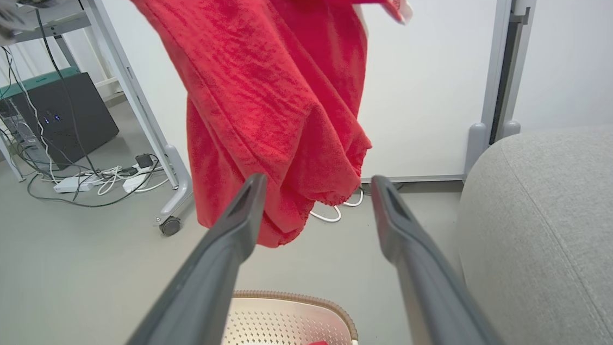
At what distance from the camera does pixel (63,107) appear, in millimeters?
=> 1568 mm.
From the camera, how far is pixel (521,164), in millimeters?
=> 337 mm.
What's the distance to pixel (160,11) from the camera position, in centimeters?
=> 10.5 cm.
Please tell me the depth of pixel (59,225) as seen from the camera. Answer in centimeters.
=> 106.6 cm.
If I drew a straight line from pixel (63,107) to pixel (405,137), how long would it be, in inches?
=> 76.2 in.
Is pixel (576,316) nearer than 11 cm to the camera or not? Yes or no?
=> No.
